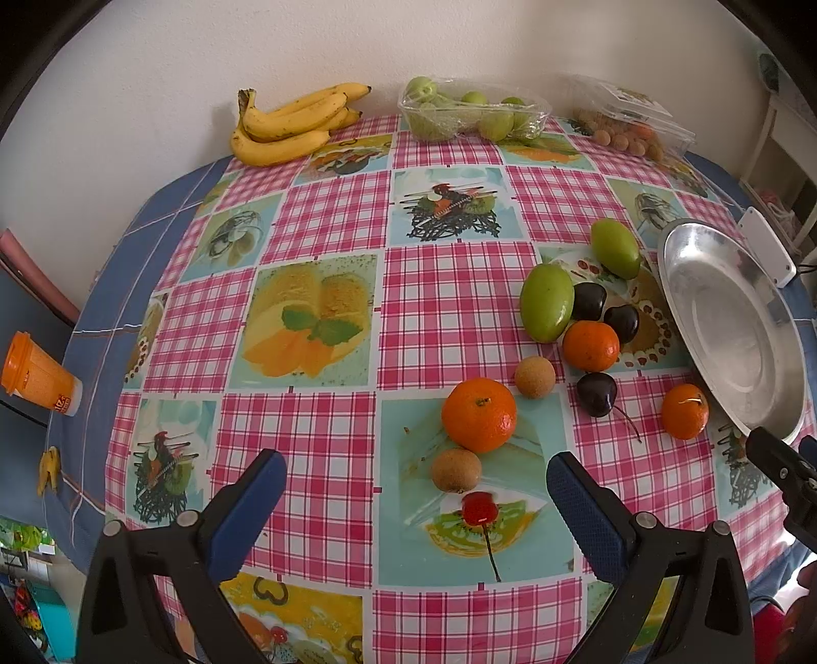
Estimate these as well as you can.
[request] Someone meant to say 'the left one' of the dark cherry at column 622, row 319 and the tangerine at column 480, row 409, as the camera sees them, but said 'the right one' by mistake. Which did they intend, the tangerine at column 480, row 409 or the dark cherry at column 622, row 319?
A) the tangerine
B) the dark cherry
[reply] A
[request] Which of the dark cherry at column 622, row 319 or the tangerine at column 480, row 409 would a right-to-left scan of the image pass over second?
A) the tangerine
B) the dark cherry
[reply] A
